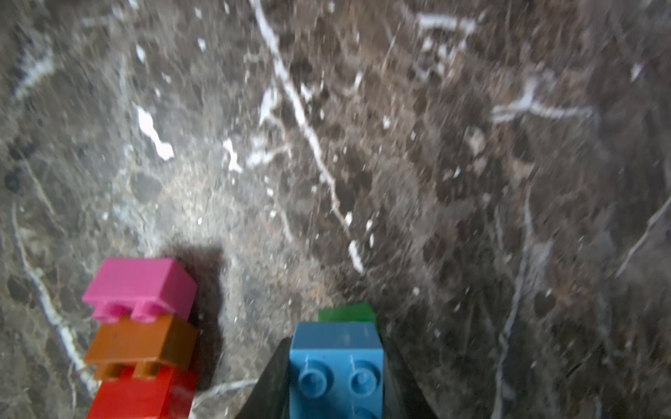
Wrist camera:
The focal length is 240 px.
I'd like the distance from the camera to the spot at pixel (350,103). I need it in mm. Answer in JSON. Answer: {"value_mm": 143}
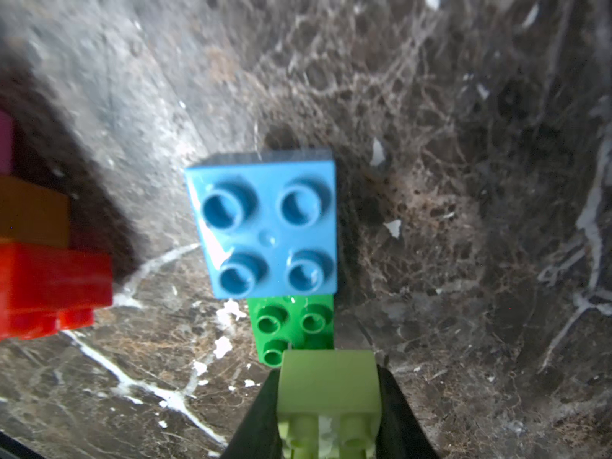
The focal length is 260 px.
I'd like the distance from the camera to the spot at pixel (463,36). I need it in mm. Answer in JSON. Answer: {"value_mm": 74}
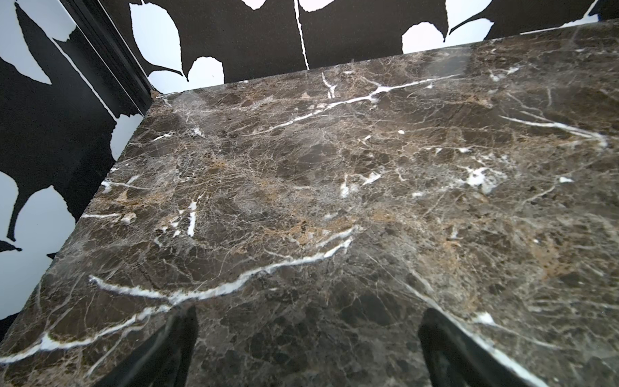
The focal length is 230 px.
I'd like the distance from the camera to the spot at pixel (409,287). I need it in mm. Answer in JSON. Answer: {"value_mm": 161}
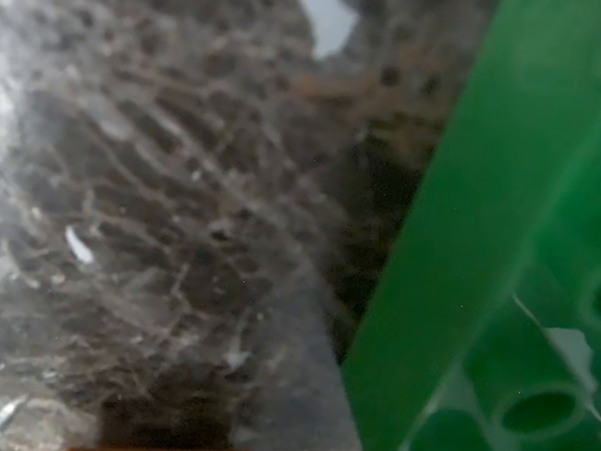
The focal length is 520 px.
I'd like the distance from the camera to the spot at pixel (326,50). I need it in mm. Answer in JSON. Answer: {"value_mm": 59}
